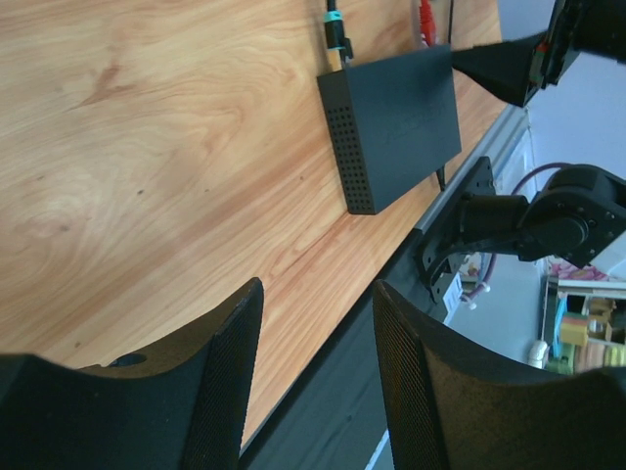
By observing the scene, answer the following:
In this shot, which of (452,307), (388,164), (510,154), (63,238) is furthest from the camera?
(510,154)

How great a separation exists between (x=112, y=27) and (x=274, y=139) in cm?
9.7

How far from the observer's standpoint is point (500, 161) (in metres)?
0.521

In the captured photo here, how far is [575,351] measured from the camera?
3513 millimetres

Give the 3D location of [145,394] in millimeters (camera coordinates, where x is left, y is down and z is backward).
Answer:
(23, 20, -49)

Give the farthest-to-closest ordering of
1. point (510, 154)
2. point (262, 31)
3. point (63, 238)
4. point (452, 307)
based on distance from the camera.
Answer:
1. point (510, 154)
2. point (452, 307)
3. point (262, 31)
4. point (63, 238)

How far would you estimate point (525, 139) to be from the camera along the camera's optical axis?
0.601 metres

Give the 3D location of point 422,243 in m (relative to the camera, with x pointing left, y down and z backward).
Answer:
(-0.099, 0.005, -0.368)

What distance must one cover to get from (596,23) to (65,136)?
13.14 inches

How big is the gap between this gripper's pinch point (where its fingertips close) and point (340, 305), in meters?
0.145

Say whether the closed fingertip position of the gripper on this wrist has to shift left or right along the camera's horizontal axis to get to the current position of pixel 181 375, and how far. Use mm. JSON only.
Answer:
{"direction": "left", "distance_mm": 22}

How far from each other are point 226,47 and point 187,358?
181 mm

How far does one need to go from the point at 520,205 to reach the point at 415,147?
139mm

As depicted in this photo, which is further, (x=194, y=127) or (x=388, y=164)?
(x=388, y=164)

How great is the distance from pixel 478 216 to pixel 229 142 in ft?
0.913

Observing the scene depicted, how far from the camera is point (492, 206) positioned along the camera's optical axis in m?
0.382

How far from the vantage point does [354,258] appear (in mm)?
298

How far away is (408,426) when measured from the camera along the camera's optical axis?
0.090 metres

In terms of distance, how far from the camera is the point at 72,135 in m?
0.153

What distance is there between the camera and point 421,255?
0.360 m

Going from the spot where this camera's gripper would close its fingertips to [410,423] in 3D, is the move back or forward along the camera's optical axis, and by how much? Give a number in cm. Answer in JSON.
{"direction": "back", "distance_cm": 6.1}

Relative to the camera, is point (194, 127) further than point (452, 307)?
No

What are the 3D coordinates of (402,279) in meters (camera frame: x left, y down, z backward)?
(-0.076, 0.038, -0.349)

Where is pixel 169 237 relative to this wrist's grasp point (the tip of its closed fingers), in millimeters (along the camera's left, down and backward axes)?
(72, -21, -37)

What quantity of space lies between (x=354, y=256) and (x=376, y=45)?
0.548 ft

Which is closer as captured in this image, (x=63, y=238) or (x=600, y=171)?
(x=63, y=238)

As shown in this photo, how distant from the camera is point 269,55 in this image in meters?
0.224
